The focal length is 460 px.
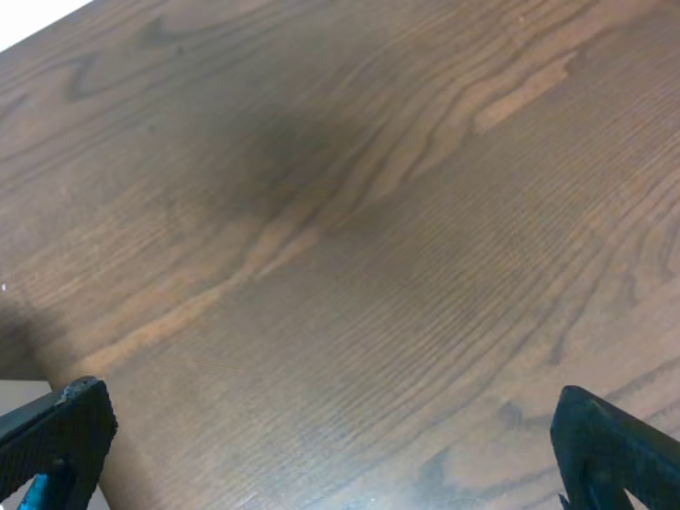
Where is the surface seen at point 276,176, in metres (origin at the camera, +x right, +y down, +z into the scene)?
(-0.054, -0.067, 0.392)

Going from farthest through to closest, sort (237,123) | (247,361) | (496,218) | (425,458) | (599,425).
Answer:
1. (237,123)
2. (496,218)
3. (247,361)
4. (425,458)
5. (599,425)

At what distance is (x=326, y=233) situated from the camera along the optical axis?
1.233 feet

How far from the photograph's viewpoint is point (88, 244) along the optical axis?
382mm

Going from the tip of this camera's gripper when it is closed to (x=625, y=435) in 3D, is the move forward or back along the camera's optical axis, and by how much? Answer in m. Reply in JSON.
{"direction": "back", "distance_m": 0.021}

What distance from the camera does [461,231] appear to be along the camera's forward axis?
0.371 m

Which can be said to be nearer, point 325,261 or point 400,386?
point 400,386

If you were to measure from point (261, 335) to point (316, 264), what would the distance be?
0.231 feet

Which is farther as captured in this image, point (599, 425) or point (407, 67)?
point (407, 67)

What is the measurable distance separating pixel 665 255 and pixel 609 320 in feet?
0.231

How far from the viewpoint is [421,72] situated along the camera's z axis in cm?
41.6

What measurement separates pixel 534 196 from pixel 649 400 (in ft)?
0.556

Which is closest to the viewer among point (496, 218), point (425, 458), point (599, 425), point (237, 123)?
point (599, 425)

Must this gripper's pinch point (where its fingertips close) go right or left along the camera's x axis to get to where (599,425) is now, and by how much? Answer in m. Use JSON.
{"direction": "right", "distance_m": 0.048}

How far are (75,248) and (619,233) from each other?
44.4cm

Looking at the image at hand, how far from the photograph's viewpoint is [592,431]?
8.3 cm

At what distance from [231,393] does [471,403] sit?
0.176 metres

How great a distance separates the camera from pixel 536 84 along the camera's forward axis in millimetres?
408

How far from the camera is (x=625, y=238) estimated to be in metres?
0.364

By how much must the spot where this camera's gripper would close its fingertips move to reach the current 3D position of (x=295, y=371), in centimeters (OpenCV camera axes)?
(-3.1, 5.3, 25.0)

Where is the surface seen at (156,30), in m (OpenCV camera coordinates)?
(-0.181, -0.222, 0.444)

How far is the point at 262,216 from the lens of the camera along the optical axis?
382 mm

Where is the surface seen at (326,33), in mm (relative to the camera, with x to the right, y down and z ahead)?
(-13, -211, 434)

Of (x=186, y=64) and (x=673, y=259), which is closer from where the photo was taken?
(x=673, y=259)

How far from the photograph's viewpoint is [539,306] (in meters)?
0.352

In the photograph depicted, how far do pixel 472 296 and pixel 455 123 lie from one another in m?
0.152

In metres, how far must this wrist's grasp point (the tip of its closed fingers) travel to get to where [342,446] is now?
0.256
